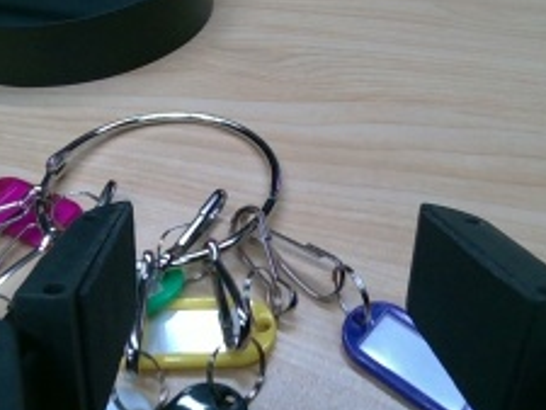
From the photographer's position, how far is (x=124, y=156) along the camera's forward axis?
0.20m

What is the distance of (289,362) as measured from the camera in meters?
0.14

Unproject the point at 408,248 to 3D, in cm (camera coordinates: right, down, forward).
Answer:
(4.2, 1.4, 17.0)

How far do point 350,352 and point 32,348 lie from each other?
0.303 feet

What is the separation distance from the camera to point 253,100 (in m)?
0.23

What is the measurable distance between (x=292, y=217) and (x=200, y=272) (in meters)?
0.04

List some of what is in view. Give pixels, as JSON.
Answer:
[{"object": "large metal ring", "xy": [185, 171]}]

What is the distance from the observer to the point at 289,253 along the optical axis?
16.7cm

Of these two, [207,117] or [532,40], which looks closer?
[207,117]

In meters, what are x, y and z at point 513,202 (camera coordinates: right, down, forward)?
(0.081, -0.001, 0.185)

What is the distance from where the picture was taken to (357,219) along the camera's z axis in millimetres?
179

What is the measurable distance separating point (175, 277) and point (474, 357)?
0.298 ft

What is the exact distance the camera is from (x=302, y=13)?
285mm

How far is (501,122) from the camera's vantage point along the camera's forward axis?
0.22 metres

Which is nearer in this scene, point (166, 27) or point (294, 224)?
point (294, 224)

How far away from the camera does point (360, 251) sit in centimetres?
16.9

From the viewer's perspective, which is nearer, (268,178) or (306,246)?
(306,246)

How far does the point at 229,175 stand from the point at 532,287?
5.24 inches
